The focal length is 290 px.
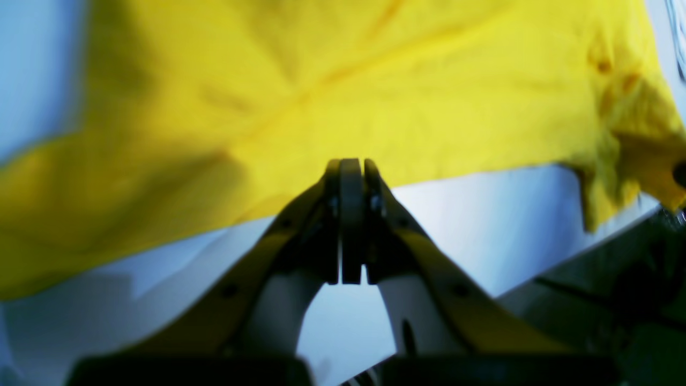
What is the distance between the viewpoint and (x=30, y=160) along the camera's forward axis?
5.02 inches

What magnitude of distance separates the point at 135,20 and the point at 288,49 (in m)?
0.07

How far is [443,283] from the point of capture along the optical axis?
65 mm

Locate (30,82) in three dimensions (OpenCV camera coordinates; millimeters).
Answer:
(-140, -50, 125)

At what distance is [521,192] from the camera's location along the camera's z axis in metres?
0.29

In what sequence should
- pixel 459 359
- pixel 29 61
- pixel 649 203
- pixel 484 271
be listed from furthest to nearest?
pixel 649 203
pixel 484 271
pixel 29 61
pixel 459 359

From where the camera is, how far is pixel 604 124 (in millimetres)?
371

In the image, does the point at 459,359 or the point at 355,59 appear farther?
the point at 355,59

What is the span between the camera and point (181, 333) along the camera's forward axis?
2.09 inches

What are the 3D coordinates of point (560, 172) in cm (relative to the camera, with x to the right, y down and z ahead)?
(23.2, -2.6, 31.7)

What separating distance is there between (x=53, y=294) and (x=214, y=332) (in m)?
0.15

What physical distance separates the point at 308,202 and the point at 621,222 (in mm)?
491

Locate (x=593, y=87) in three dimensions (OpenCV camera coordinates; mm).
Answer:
(302, -134, 354)

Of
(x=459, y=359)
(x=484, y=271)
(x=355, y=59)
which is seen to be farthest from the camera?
(x=484, y=271)

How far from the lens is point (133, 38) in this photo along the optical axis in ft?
0.46

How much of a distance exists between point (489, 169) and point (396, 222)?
220mm

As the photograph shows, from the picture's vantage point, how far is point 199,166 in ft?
0.52

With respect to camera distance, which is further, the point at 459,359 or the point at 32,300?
the point at 32,300

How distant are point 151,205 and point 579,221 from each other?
16.35 inches

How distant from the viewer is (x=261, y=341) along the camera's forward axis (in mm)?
64

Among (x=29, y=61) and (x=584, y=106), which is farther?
(x=584, y=106)

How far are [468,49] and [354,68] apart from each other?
11.6 cm

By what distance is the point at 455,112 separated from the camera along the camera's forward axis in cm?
24.6
